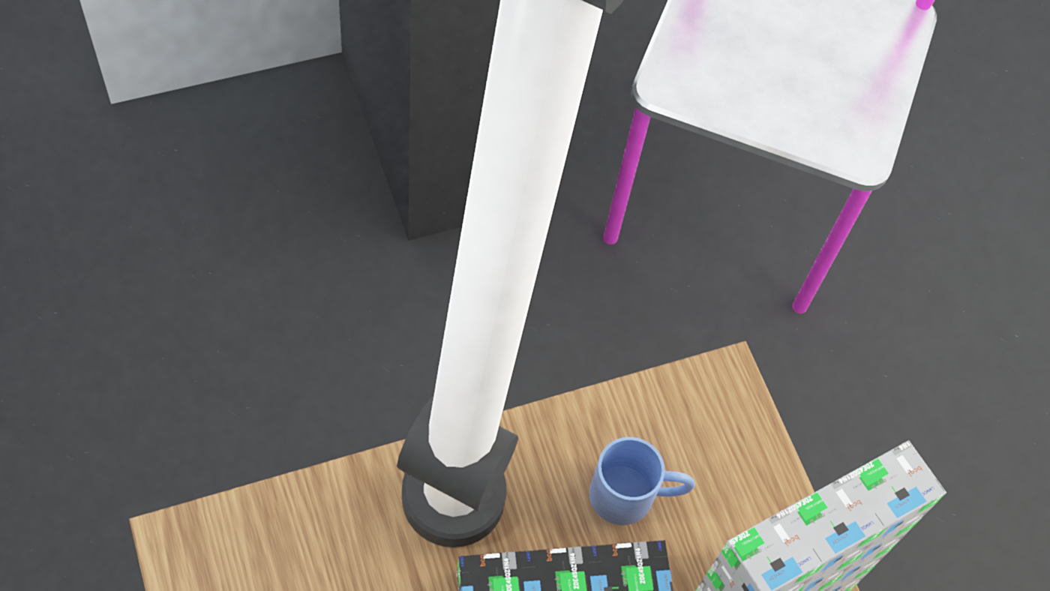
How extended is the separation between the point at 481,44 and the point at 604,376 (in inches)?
26.92

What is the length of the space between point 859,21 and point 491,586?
1413mm

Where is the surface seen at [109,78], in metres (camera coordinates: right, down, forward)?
(-0.788, -0.412, 2.712)

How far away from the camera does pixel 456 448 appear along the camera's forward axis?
1311 millimetres

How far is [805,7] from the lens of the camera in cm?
243.8

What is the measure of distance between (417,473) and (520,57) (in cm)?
57.3

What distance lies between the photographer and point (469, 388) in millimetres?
1222

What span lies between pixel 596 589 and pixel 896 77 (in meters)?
1.29

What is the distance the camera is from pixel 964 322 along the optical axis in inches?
106.42

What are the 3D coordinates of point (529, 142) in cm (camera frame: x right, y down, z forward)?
(0.3, -10.2, 95.7)

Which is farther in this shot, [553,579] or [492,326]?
[553,579]

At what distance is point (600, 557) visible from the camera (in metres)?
1.42

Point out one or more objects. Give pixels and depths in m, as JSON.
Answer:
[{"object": "mug", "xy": [631, 478], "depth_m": 1.519}]

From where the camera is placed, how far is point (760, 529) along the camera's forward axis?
1.20 m

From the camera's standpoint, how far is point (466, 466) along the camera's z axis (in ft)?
4.39

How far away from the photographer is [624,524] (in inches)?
58.91

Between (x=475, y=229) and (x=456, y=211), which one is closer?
(x=475, y=229)

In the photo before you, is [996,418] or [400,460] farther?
[996,418]
